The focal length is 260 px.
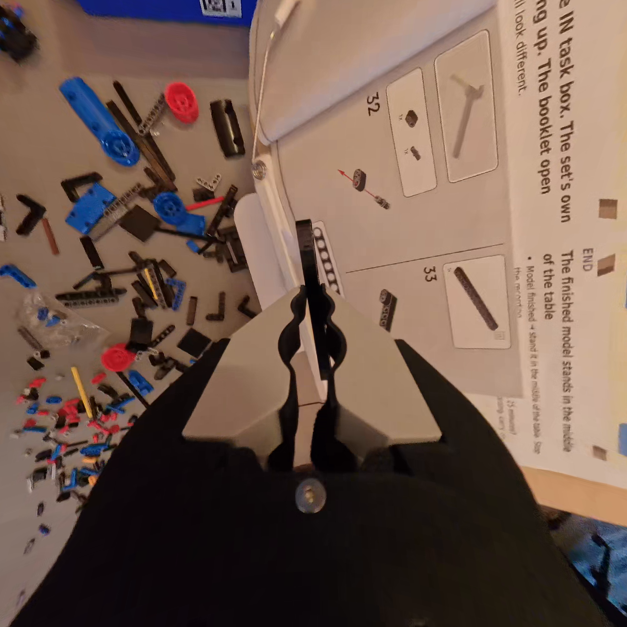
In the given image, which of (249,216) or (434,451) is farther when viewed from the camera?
(249,216)

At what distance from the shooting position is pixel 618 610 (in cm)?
150.0

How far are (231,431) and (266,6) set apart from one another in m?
0.238

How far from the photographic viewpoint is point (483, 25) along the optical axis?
11.0cm

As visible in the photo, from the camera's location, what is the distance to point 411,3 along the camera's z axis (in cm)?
10.8

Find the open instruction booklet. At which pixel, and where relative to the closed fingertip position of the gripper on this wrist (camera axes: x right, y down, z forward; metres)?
(441, 220), offset (0.069, -0.036, -0.009)

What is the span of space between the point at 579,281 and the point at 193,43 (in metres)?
0.425

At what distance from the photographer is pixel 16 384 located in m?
0.324

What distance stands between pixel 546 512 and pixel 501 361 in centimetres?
291.6

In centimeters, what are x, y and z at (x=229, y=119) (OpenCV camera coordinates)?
(-9.9, -22.8, 30.9)

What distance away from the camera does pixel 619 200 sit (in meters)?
0.111

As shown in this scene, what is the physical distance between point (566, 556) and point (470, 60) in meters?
3.270

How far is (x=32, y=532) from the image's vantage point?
364 millimetres

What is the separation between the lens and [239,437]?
6.3 centimetres

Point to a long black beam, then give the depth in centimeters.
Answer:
[310, 271], 14.4 centimeters

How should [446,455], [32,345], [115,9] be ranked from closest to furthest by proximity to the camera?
[446,455]
[115,9]
[32,345]

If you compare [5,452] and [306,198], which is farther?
[5,452]

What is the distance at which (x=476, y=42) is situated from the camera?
11.3 centimetres

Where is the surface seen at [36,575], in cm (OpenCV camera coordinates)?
(-39.8, 37.6, 37.7)
